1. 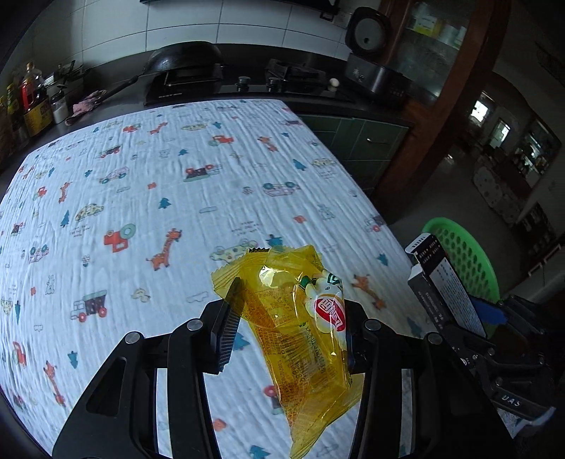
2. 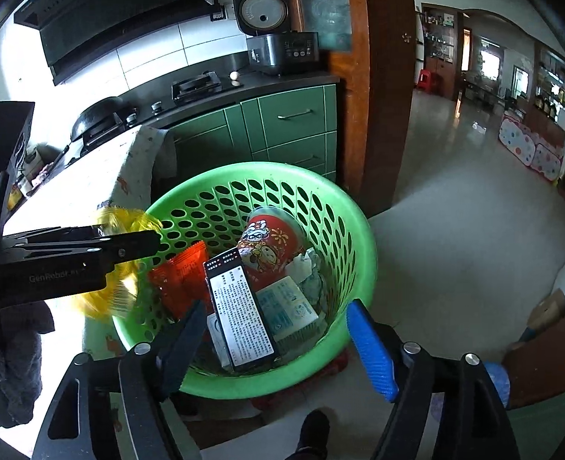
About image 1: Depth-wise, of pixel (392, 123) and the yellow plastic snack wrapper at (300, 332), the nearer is the yellow plastic snack wrapper at (300, 332).
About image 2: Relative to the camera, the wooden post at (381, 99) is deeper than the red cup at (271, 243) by 44.9 centimeters.
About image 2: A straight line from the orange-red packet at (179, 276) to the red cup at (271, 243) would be 11.7 centimeters long.
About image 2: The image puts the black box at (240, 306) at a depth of 20.3 centimeters.
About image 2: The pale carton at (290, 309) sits 21.9 centimeters from the camera.
